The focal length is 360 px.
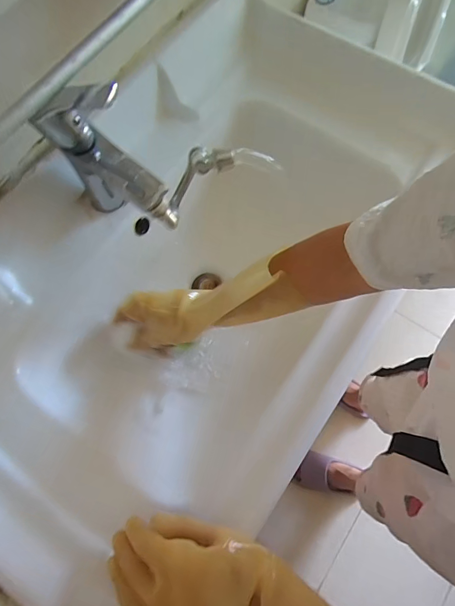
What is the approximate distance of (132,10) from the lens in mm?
349

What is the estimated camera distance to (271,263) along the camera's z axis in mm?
361

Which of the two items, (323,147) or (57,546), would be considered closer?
(57,546)

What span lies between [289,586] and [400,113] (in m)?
0.60

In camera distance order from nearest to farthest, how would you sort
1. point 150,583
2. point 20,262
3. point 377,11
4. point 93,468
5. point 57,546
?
point 150,583, point 57,546, point 93,468, point 20,262, point 377,11

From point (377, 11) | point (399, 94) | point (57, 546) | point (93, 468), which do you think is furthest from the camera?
point (377, 11)

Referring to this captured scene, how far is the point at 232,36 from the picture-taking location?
529 millimetres

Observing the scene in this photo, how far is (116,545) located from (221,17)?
674mm

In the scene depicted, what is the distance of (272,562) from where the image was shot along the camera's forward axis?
33.6cm

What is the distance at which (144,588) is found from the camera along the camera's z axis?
32.1 centimetres

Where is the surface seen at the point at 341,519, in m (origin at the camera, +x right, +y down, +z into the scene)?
(0.345, 0.657, 1.105)

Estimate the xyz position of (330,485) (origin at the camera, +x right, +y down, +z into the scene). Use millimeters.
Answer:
(304, 538, 1074)

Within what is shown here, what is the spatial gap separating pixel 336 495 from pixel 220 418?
0.82m

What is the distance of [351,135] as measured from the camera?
0.55 meters

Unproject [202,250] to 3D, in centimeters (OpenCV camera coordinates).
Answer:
(-4.1, -8.5, 59.1)

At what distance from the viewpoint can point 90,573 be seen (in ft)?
1.21

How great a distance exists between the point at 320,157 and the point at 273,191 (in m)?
0.09

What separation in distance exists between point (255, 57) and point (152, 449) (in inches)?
22.83

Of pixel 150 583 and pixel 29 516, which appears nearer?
pixel 150 583

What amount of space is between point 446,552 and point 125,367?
48.4 centimetres

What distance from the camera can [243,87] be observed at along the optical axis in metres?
0.56

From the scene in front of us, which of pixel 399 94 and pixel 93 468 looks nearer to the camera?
pixel 93 468

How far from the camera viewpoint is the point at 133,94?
52.6 cm
